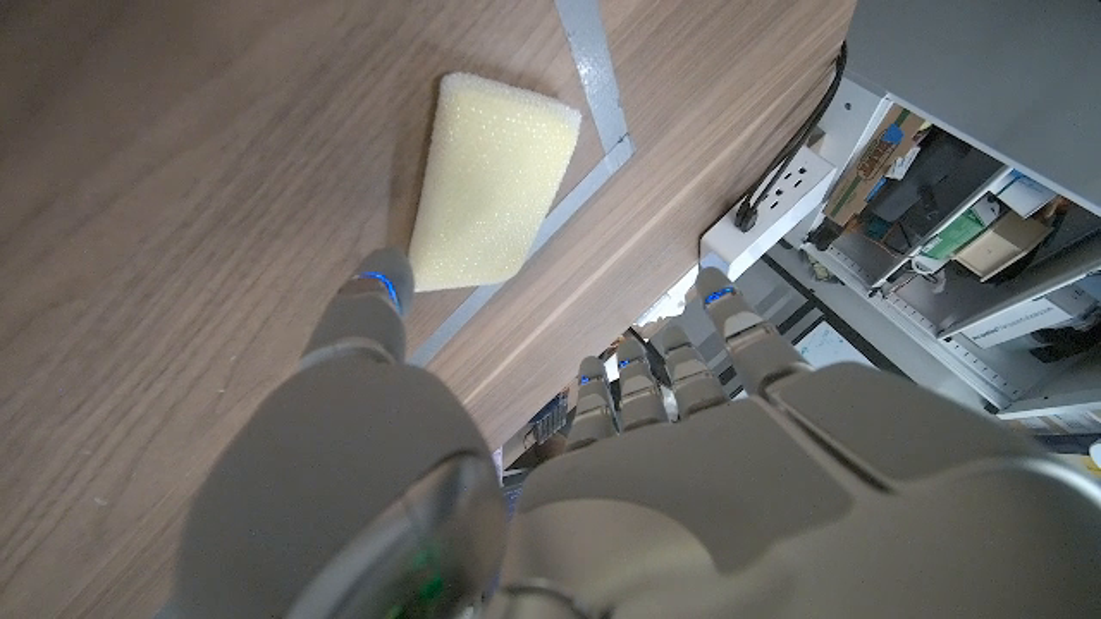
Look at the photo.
What is the longest measurement of the sponge?
A: 47.1 centimetres
B: 27.9 centimetres
C: 9.8 centimetres
D: 16.5 centimetres
C

How much is the width of the sponge?
A: 11.1 centimetres
B: 30.0 centimetres
C: 18.2 centimetres
D: 6.7 centimetres
D

How far does the sponge lie from the point of view of this shot?
A: 19.0 centimetres
B: 9.7 centimetres
A

